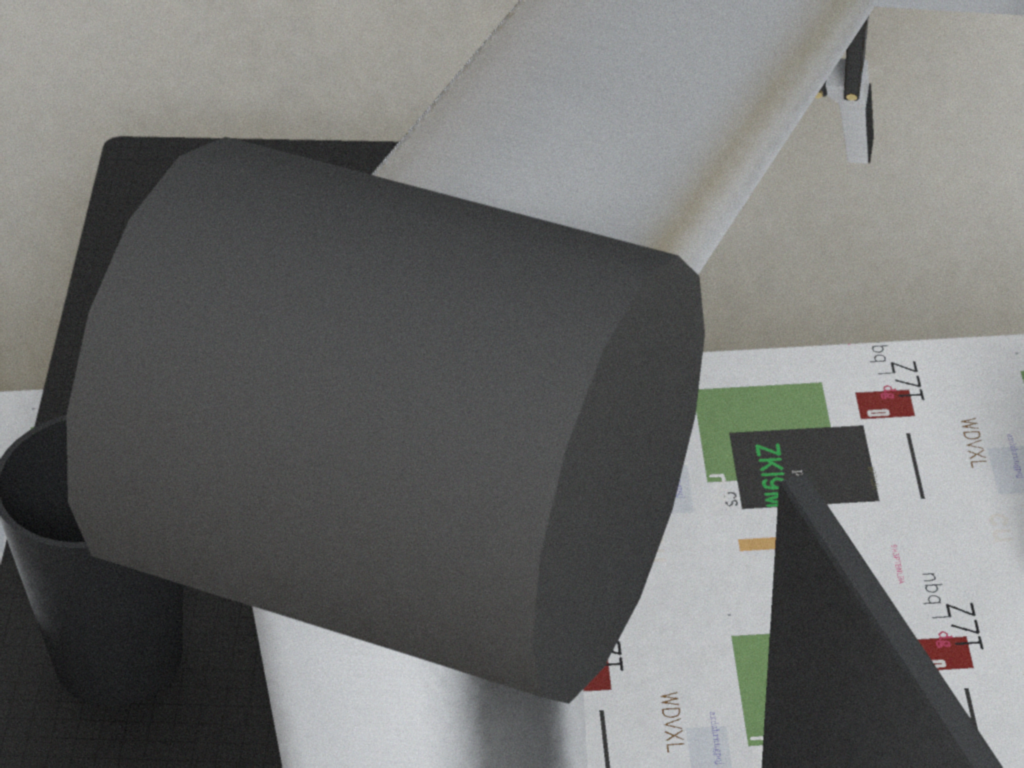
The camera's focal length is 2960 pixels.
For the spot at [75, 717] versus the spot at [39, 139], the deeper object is the spot at [39, 139].
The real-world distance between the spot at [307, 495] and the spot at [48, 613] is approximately 546 millimetres.
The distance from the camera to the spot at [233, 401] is 671 millimetres.
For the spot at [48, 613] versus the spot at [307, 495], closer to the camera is the spot at [307, 495].
